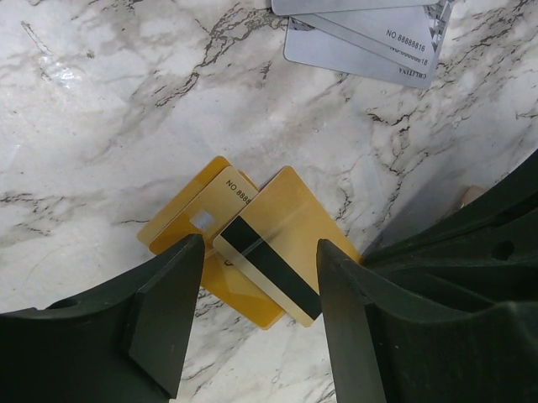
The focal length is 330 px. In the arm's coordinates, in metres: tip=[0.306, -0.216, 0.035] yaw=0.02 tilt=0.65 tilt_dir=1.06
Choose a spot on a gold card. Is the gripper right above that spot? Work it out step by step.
Gold card: pixel (270, 241)
Spot straight below the gripper: (246, 232)
Offset right in the picture ~ 0.013 m
Offset up in the picture ~ -0.007 m
Picture right, in the arm's axes = (cos(yaw), sin(yaw)) = (cos(0.02), sin(0.02)) = (1.000, 0.020)
Picture up, in the arm's axes = (-sin(yaw), cos(yaw)) = (-0.020, 1.000)
Move = offset right * picture right + offset up * picture up = 0.013 * (1.000, 0.020) + (-0.007) * (-0.020, 1.000) = (0.013, -0.007) m
Target = tip + move = (0.306, -0.216) + (0.013, -0.007) = (0.319, -0.223) m
Length of the move = sqrt(0.013**2 + (-0.007)**2) = 0.015 m
Lined up (within 0.02 m)? 0.015 < 0.02, so yes
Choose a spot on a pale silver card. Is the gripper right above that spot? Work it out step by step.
Pale silver card: pixel (311, 46)
Spot straight below the gripper: (246, 232)
Offset right in the picture ~ 0.031 m
Offset up in the picture ~ 0.085 m
Picture right, in the arm's axes = (cos(yaw), sin(yaw)) = (cos(0.02), sin(0.02)) = (1.000, 0.020)
Picture up, in the arm's axes = (-sin(yaw), cos(yaw)) = (-0.020, 1.000)
Move = offset right * picture right + offset up * picture up = 0.031 * (1.000, 0.020) + 0.085 * (-0.020, 1.000) = (0.029, 0.086) m
Target = tip + move = (0.306, -0.216) + (0.029, 0.086) = (0.335, -0.130) m
Length of the move = sqrt(0.029**2 + 0.086**2) = 0.091 m
Lined up (within 0.02 m)? 0.091 >= 0.02, so no
